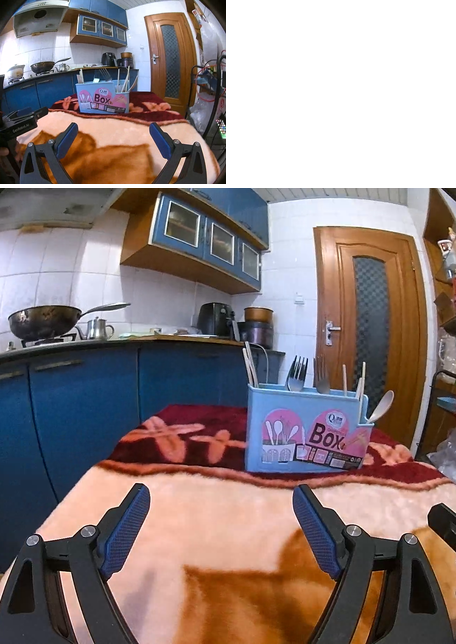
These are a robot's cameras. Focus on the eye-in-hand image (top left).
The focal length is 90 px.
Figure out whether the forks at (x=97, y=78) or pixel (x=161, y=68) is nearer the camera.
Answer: Going with the forks at (x=97, y=78).
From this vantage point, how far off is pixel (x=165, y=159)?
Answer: 10.0 centimetres.
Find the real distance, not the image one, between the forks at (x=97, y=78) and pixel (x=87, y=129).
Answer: Looks like 19.9 centimetres.
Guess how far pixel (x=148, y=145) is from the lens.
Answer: The camera is 14.3 centimetres from pixel (x=148, y=145).
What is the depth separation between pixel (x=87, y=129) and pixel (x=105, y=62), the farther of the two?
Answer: I'd say 114.1 centimetres.
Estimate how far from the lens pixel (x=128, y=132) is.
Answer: It's roughly 18.8 centimetres from the lens.
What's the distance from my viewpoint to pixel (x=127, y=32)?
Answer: Looks like 147.5 centimetres.
